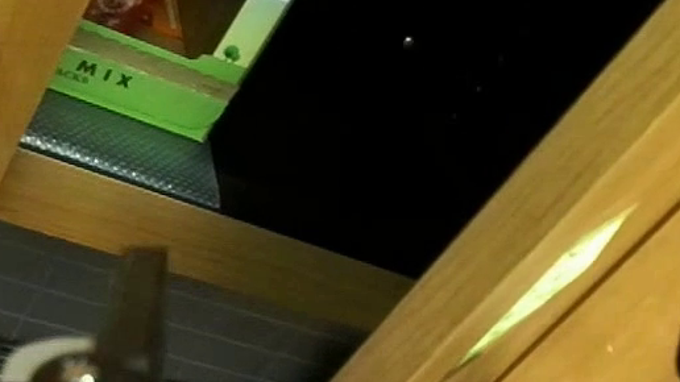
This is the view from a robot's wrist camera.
Query: How far is the green snack box located at (150, 96) from where the picture was taken, in inches?
Result: Roughly 23.4 inches.
Query: Give the depth of the dark cabinet located at (282, 265) relative to the camera. Report lengths in inches.
Result: Roughly 24.7 inches.
Query: Report the depth value at the spot at pixel (44, 370). Report lengths in inches.
Result: Roughly 4.4 inches.
Query: distance camera the spot at pixel (91, 279)
Report lengths in inches.
Result: Roughly 38.4 inches.
Query: Does the spot at pixel (268, 341) or the spot at pixel (231, 246) sit farther from the camera?
Result: The spot at pixel (268, 341).
